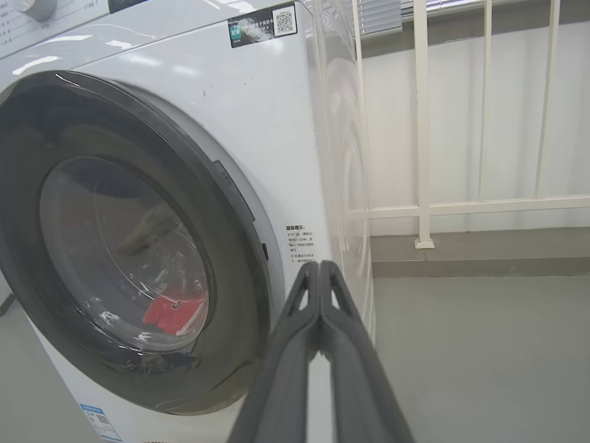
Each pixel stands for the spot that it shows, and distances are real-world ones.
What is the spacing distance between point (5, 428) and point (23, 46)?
3.179 feet

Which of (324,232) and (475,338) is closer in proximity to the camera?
(324,232)

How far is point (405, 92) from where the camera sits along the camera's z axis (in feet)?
3.990

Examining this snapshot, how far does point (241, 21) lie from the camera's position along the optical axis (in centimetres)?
29.0

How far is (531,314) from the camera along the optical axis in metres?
0.821

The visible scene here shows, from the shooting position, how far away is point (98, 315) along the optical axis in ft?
1.645

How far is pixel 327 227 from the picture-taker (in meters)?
0.330

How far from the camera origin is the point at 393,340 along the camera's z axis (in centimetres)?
82.9

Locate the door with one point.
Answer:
(120,245)

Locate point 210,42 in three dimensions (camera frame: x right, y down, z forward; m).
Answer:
(-0.081, -0.171, 0.304)

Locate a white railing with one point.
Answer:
[421,123]

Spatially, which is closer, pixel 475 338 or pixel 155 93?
pixel 155 93

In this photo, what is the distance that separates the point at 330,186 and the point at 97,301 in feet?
1.464

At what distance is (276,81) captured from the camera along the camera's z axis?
11.68 inches

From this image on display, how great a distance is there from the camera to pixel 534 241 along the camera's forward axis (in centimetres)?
109.8

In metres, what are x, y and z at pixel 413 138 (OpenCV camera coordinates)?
(0.482, -0.340, 1.235)

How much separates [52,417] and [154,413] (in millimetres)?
482

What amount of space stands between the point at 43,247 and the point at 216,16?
42.7 centimetres

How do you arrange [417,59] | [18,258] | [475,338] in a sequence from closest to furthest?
[18,258] < [475,338] < [417,59]
